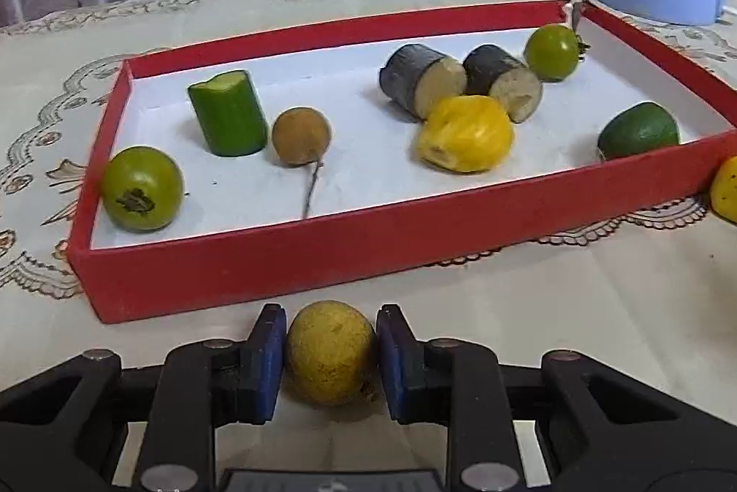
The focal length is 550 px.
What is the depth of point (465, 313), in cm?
17.8
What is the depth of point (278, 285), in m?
0.18
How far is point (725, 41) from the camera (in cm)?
40.2
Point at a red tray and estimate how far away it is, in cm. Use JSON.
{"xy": [150, 279], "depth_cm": 17.1}
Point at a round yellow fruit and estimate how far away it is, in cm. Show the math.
Pixel: (329, 338)
Edges: (330, 300), (330, 404)
Size in the image = 404 - 300 = 104 px
Actual size ≈ 2.7 cm
Depth = focal length · actual size / size in the image = 550 · 2.7 / 104 = 14.3 cm
